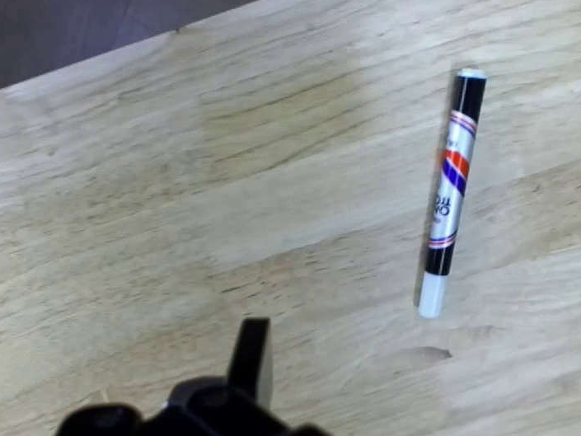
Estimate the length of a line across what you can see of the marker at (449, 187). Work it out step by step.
Real size: about 14.8 cm
Edges: (425, 317), (472, 69)
Apparent size = sqrt((472 - 425)^2 + (317 - 69)^2) = 252 px
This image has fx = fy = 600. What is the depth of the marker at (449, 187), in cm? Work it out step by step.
Depth = focal length * real size / apparent size = 600 * 14.8 / 252 = 35.2 cm
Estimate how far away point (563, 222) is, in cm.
37.0
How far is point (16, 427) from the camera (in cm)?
40.2
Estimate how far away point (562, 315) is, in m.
0.39
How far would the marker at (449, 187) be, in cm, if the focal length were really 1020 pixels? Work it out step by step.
Depth = focal length * real size / apparent size = 1020 * 14.8 / 252 = 59.9 cm
